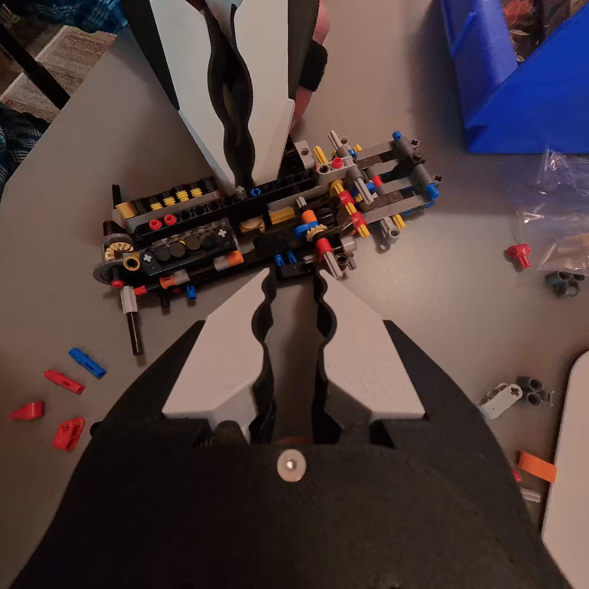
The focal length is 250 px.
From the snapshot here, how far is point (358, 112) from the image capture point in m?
0.192

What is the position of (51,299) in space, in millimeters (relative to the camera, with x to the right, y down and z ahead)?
(-155, 3, 158)

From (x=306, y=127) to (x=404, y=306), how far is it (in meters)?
0.153

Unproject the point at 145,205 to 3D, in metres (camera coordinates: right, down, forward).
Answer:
(-0.085, -0.050, 0.141)

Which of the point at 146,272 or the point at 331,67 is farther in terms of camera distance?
the point at 331,67

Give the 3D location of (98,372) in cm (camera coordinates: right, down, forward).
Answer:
(-11.2, 4.5, 14.1)

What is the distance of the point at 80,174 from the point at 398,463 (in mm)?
255

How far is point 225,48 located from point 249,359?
0.173 m

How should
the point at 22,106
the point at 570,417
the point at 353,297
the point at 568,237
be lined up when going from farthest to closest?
1. the point at 22,106
2. the point at 568,237
3. the point at 570,417
4. the point at 353,297

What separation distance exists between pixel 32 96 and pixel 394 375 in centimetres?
199.6

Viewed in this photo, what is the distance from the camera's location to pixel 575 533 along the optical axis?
0.119m

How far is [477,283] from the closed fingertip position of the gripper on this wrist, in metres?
0.115

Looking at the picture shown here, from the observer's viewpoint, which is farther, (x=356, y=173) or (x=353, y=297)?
(x=356, y=173)

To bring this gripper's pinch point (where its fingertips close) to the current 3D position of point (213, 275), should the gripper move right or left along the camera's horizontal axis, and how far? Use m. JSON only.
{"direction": "left", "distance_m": 0.049}

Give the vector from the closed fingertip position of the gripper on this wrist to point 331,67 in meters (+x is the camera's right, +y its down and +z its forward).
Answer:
(0.030, -0.174, 0.053)

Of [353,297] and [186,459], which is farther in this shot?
[353,297]

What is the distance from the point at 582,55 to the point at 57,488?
333 mm

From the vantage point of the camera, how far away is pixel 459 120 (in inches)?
7.39

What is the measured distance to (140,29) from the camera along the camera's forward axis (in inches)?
4.59

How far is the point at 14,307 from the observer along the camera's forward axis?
0.157m

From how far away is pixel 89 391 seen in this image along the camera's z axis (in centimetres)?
14.4

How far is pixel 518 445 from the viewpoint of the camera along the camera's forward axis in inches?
5.19

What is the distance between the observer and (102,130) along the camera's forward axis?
19.3cm

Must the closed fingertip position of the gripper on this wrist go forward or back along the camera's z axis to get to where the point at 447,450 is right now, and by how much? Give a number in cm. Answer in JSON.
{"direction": "back", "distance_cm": 9.7}

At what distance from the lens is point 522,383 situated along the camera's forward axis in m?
0.136

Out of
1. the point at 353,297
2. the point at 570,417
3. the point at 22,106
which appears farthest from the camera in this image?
the point at 22,106
